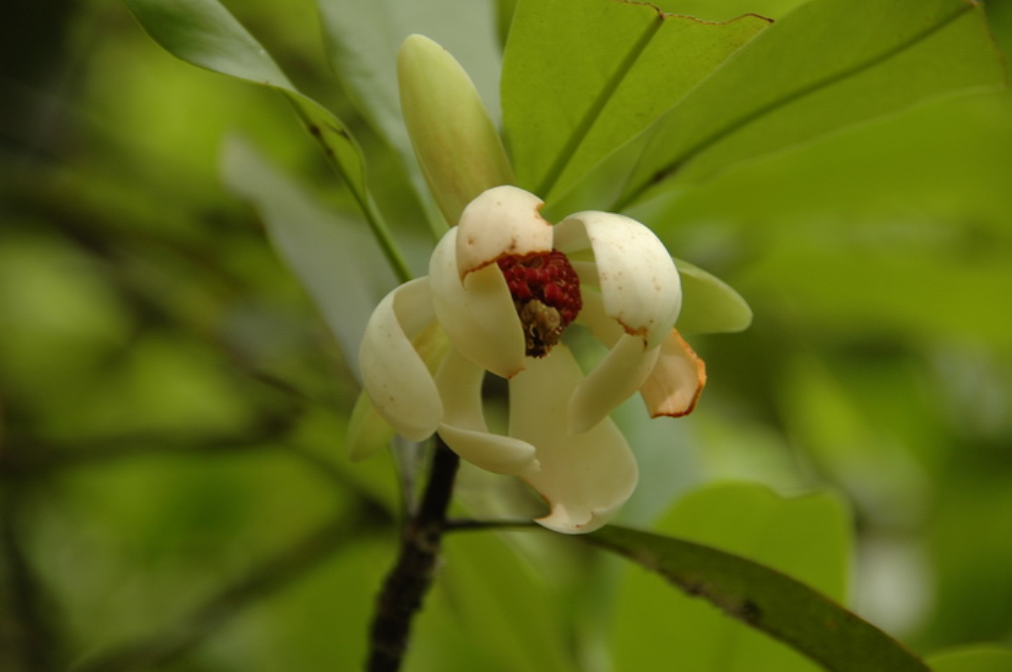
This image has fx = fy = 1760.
camera range to the white petal seen at (565, 455): 32.5 cm.
the white flower seen at (522, 346) camera depth: 30.7 cm.
the pale green bud sheath seen at (448, 127) camera depth: 32.6 cm.
